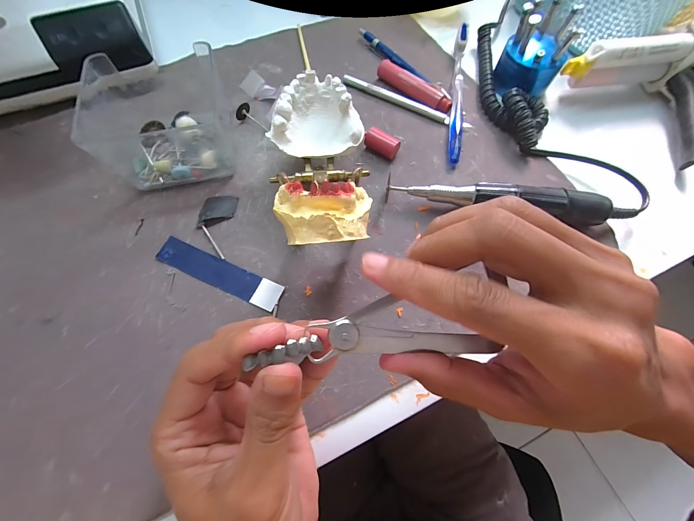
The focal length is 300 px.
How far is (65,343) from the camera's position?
0.666 feet

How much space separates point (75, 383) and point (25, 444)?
3.9 centimetres

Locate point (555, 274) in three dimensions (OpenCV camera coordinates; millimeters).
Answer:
(72, 5, 103)

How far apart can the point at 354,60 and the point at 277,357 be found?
344 mm

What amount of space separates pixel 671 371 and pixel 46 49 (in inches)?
19.00

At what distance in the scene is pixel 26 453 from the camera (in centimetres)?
17.8

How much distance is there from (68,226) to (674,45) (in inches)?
22.06

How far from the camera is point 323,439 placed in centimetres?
18.7

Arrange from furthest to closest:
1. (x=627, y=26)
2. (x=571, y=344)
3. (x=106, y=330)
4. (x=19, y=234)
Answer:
(x=627, y=26) → (x=19, y=234) → (x=106, y=330) → (x=571, y=344)

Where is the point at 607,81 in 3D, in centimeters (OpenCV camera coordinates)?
(26.4, -18.1, 29.9)

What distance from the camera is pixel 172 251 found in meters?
0.23

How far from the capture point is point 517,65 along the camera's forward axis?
291mm

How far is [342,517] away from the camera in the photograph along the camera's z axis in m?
0.36

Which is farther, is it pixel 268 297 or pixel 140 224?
pixel 140 224

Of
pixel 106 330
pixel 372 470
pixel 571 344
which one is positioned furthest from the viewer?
pixel 372 470

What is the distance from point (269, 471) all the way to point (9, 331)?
22.5 cm

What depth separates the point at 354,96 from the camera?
0.31 meters

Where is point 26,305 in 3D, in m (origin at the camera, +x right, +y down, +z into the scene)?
(-0.231, 0.032, 0.213)

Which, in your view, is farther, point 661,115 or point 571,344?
point 661,115

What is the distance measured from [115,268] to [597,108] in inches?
18.96

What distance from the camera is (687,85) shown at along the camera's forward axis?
28.6 centimetres

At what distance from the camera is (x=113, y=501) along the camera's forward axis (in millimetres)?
169

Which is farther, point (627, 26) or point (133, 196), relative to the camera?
point (627, 26)
